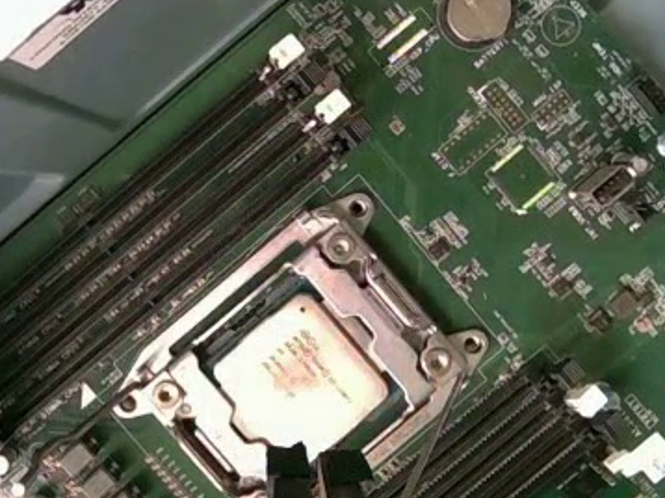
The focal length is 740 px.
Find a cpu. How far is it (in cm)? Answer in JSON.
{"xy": [296, 372], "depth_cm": 22.1}
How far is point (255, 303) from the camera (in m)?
0.226
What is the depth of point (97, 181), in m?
0.227
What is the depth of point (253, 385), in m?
0.222
